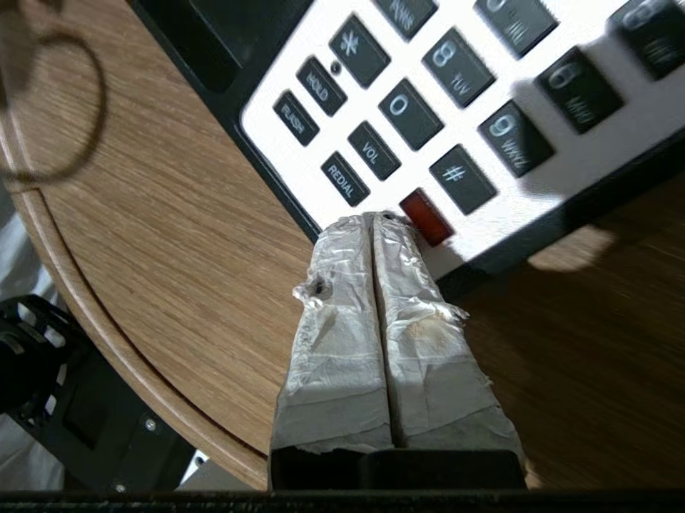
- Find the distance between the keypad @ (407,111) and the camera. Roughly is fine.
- 11 cm
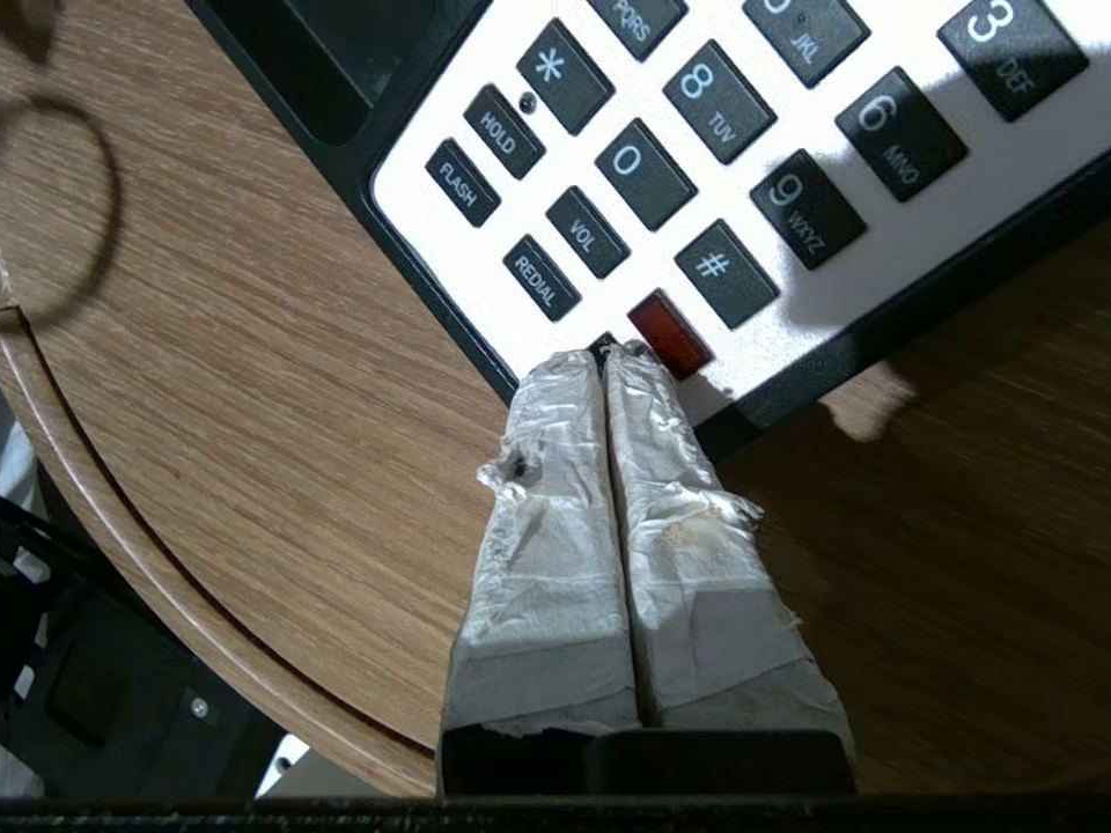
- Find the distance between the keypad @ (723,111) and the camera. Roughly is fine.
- 11 cm
